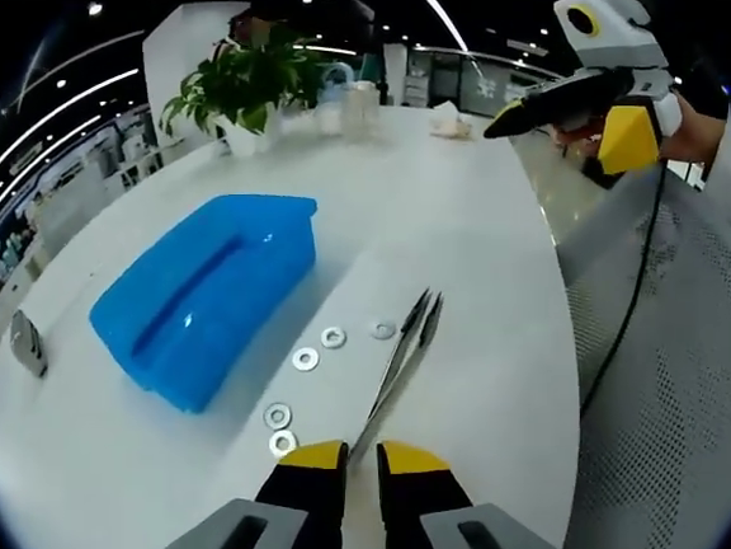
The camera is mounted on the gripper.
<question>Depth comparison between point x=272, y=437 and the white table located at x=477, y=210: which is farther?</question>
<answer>the white table located at x=477, y=210</answer>
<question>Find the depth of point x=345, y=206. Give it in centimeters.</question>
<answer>about 30.2cm</answer>
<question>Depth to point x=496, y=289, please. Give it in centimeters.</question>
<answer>about 19.4cm</answer>
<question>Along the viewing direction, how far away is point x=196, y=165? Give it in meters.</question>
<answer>about 0.596m</answer>
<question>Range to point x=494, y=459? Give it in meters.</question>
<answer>about 0.101m</answer>
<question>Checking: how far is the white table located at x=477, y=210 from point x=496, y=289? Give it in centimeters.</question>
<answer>about 13.7cm</answer>
